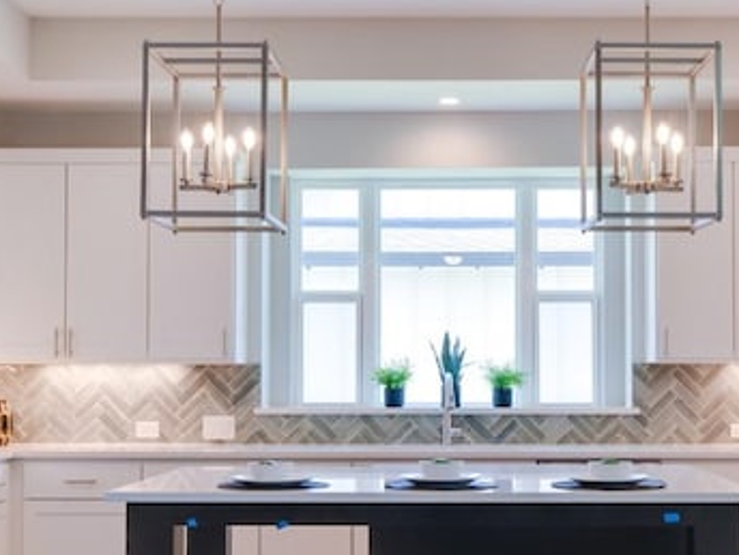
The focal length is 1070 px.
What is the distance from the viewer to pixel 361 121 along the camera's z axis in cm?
600

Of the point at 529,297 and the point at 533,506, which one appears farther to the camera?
the point at 529,297

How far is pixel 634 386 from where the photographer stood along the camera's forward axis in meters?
5.94

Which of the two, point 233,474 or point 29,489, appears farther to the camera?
point 29,489

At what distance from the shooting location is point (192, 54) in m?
5.35

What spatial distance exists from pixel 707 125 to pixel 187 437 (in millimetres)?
3381

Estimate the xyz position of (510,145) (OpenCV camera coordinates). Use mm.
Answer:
(783, -732, 5943)

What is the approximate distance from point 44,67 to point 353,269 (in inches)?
78.4

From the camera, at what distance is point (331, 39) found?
17.7 ft

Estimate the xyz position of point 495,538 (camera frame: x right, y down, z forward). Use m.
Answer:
(0.43, 0.90, 3.62)

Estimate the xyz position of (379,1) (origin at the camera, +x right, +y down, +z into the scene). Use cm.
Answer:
(5, -130, 513)

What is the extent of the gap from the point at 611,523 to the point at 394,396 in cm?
277

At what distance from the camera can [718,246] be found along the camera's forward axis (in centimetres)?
559

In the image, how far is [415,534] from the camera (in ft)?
11.9

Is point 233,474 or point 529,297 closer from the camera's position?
point 233,474

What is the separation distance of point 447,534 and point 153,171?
2.99 meters

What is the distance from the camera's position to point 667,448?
5526mm

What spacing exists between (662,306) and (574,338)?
71cm

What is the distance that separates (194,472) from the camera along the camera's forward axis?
4.02 m

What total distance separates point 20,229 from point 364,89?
1983mm

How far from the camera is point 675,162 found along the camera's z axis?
3.22 m
